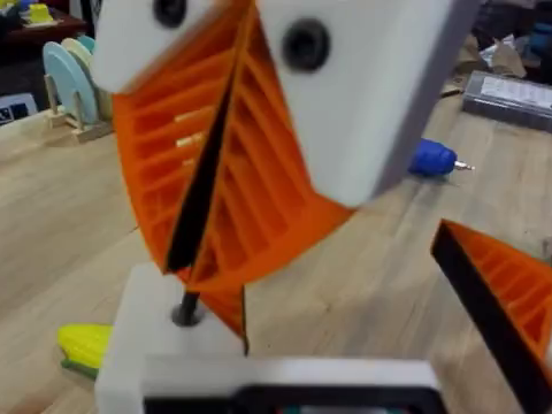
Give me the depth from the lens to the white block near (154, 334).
10.1 cm
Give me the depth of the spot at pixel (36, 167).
50.6 cm
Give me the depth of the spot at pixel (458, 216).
51.9 cm
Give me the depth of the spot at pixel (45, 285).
35.8 cm
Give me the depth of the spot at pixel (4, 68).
132.6 cm
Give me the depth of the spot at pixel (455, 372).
34.2 cm
